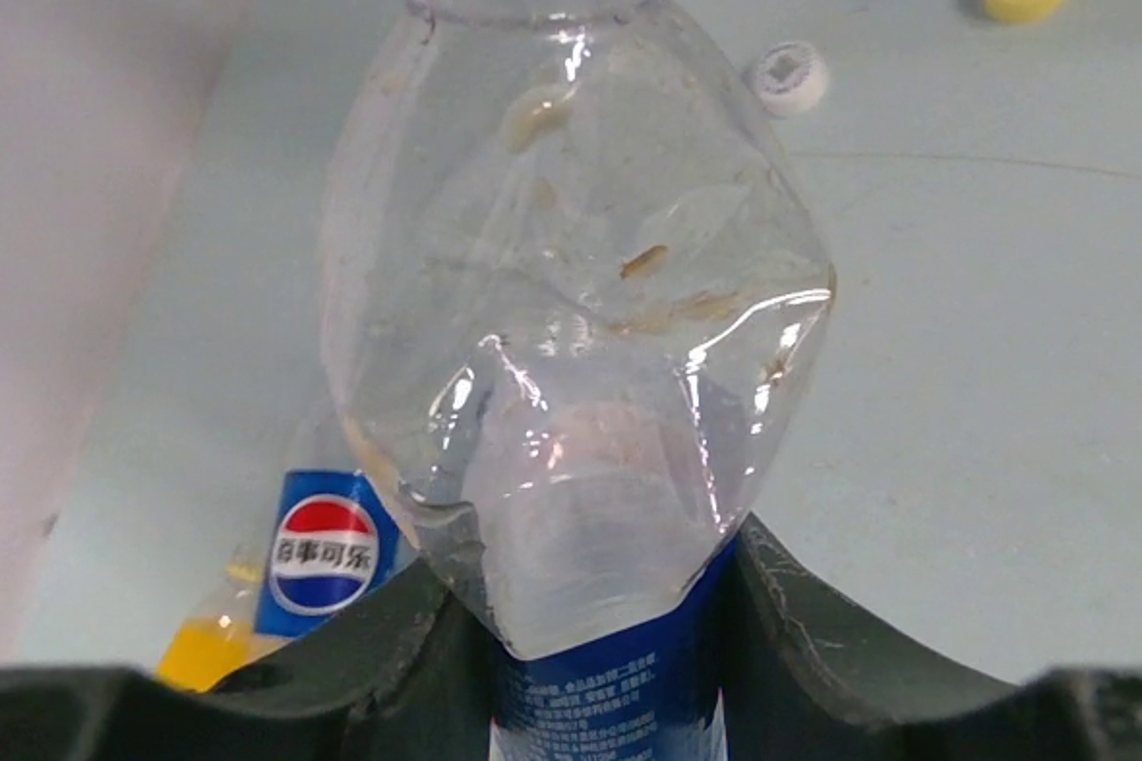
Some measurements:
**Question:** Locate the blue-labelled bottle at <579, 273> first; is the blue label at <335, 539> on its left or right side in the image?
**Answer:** left

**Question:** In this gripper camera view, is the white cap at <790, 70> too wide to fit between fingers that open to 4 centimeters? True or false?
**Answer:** False.

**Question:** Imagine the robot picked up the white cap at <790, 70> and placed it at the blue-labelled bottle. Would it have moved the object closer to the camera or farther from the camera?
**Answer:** closer

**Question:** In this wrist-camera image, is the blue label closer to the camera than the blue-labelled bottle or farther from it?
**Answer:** farther

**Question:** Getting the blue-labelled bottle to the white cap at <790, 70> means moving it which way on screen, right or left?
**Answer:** right

